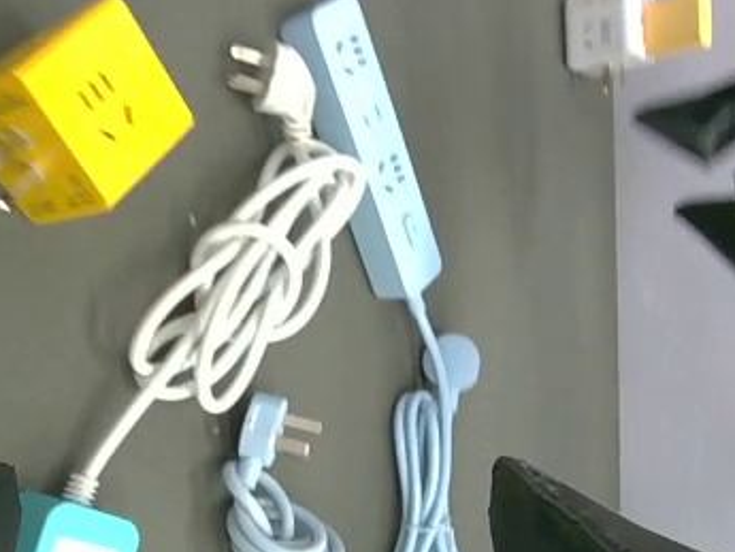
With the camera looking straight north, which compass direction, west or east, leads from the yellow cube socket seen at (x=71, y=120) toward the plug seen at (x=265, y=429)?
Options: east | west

east

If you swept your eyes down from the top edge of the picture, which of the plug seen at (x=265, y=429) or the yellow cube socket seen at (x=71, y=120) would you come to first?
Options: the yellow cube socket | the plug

the yellow cube socket

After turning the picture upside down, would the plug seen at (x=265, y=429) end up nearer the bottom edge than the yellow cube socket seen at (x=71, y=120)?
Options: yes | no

no

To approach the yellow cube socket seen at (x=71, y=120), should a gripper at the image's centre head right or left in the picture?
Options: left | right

left

